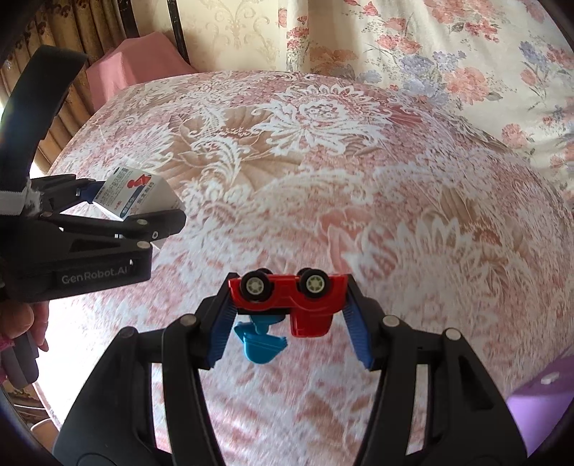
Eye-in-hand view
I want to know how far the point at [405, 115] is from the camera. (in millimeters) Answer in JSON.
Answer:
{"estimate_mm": 272}
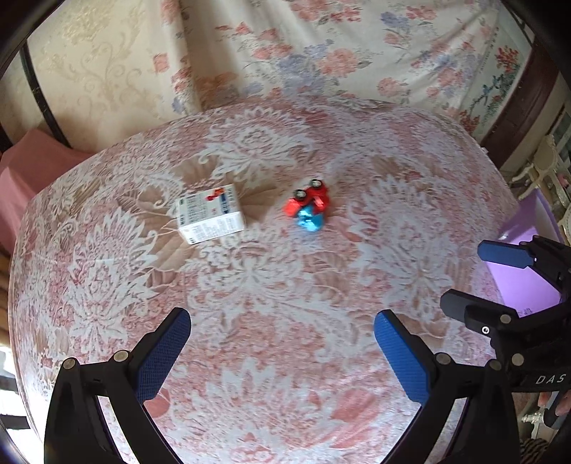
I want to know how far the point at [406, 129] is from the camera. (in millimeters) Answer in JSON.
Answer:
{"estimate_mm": 368}
